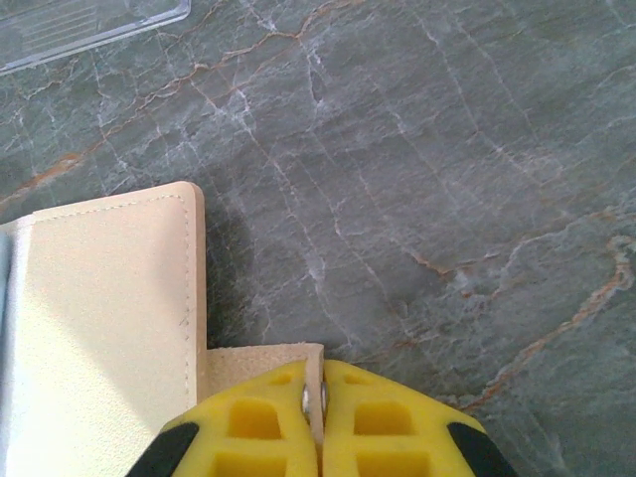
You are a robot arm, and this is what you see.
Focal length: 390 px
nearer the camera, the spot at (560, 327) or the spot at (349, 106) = spot at (560, 327)
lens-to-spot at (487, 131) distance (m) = 0.09
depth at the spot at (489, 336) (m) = 0.09
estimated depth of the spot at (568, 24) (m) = 0.09
